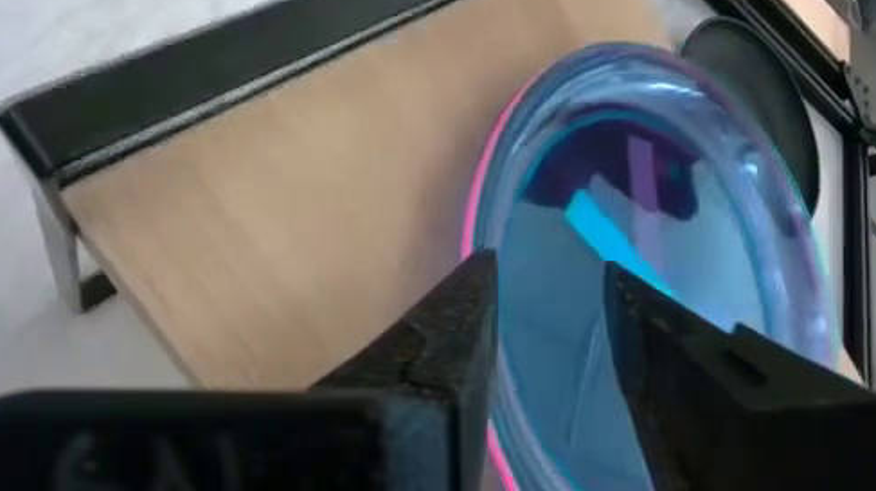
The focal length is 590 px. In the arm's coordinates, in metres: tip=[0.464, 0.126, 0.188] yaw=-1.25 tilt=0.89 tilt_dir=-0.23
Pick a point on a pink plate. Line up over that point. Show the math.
Pink plate: at (481, 229)
Spot straight below the gripper: (286, 334)
Offset right in the image ≈ 0.002 m
Offset up in the image ≈ 0.013 m
Image right, in the arm's axes = (cos(yaw), sin(yaw)) = (cos(-1.25), sin(-1.25)) = (0.315, -0.949)
Image up, in the arm's axes = (-sin(yaw), cos(yaw)) = (0.949, 0.315)
Move = offset right × image right + offset up × image up = 0.002 × (0.315, -0.949) + 0.013 × (0.949, 0.315) = (0.013, 0.002) m
Goal = tip + move = (0.464, 0.126) + (0.013, 0.002) = (0.477, 0.128) m
Length of the move = √(0.013² + 0.002²) = 0.013 m
Lined up to begin with (within 0.02 m)? 0.013 < 0.02, so yes
